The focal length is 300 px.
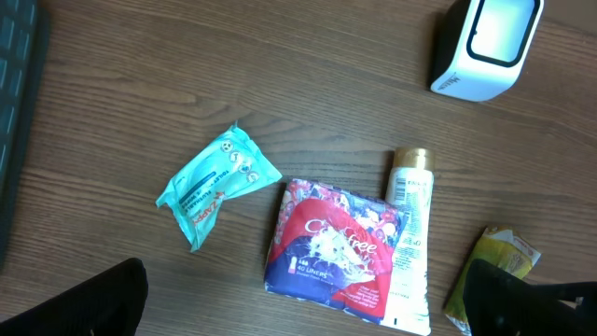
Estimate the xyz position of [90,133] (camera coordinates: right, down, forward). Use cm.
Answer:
(-23.5, -4.0, 33.7)

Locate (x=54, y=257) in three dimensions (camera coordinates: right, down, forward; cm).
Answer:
(-26.2, 9.3, 32.1)

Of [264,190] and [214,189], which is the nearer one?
[214,189]

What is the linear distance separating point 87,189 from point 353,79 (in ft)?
1.114

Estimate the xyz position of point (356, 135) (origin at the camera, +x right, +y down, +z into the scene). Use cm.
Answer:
(7.4, -4.3, 38.7)

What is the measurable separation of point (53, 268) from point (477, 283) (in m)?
0.397

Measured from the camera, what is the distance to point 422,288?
0.333 metres

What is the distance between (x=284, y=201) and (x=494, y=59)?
0.296 metres

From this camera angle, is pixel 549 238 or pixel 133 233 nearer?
pixel 133 233

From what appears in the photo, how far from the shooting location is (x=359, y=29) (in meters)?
0.401

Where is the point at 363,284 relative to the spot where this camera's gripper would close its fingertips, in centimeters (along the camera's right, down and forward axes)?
(6.5, 8.0, 20.5)

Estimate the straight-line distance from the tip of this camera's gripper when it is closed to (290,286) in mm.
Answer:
222

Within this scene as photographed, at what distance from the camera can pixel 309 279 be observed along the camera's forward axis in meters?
0.300

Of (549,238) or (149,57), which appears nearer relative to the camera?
(149,57)

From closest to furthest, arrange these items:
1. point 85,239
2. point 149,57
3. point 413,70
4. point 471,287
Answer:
point 471,287 → point 85,239 → point 149,57 → point 413,70

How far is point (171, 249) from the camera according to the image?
13.38 inches

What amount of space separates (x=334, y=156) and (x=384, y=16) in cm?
20.7

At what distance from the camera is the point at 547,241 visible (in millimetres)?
416

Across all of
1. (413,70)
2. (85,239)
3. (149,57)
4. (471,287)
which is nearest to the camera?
(471,287)

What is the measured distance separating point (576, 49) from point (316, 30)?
15.76 inches

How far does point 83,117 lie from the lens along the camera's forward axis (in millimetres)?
338

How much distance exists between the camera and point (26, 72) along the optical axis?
31.0cm

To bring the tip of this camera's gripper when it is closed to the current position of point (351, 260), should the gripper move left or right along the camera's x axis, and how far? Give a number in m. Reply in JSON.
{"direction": "right", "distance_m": 0.053}

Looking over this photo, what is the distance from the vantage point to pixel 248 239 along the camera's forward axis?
0.354 m

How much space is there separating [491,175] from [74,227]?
0.518 metres

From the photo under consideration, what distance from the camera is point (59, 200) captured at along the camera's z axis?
1.071 feet

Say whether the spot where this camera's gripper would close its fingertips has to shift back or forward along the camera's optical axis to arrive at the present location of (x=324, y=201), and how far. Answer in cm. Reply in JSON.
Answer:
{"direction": "forward", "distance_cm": 21.5}
